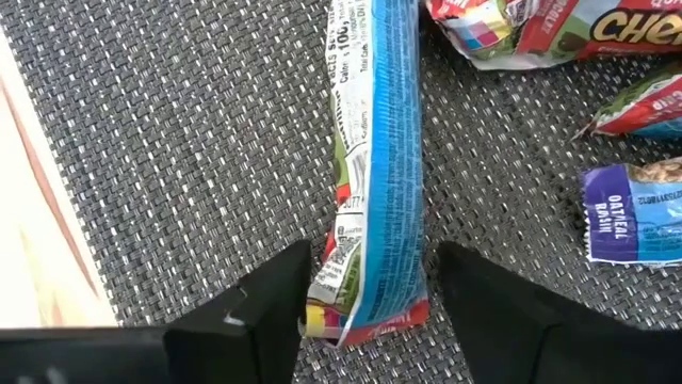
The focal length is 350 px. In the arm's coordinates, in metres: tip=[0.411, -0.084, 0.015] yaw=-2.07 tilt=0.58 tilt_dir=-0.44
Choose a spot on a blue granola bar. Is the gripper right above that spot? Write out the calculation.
Blue granola bar: at (384, 160)
Where the gripper would land: (375, 255)
Gap right in the image ≈ 0.001 m
Gap up in the image ≈ 0.022 m
Image right, in the arm's axes = (cos(yaw), sin(yaw)) = (cos(-2.07), sin(-2.07)) = (-0.479, -0.878)
Image up, in the arm's axes = (-sin(yaw), cos(yaw)) = (0.878, -0.479)
Move = gap right × image right + gap up × image up = 0.001 × (-0.479, -0.878) + 0.022 × (0.878, -0.479) = (0.019, -0.011) m
Goal = tip + move = (0.411, -0.084) + (0.019, -0.011) = (0.430, -0.095) m
Distance to move = √(0.019² + (-0.011)²) = 0.022 m
Lined up (within 0.02 m)? 0.022 ≥ 0.02, so no
